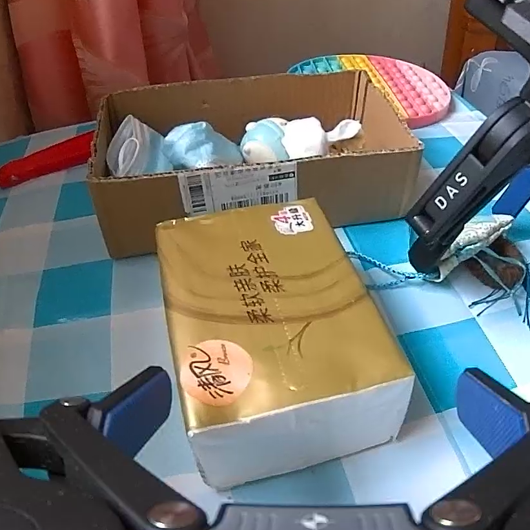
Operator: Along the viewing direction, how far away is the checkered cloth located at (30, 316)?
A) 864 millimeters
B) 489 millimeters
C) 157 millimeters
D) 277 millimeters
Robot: D
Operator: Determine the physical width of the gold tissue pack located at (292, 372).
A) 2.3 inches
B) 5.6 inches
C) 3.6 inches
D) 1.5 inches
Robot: C
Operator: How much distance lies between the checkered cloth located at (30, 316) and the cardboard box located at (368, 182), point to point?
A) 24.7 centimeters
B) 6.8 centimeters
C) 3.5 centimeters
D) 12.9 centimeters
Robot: A
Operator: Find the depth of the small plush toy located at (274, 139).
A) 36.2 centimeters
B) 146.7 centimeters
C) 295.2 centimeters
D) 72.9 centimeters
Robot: A
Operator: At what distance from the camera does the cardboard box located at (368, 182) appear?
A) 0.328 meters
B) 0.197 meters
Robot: A
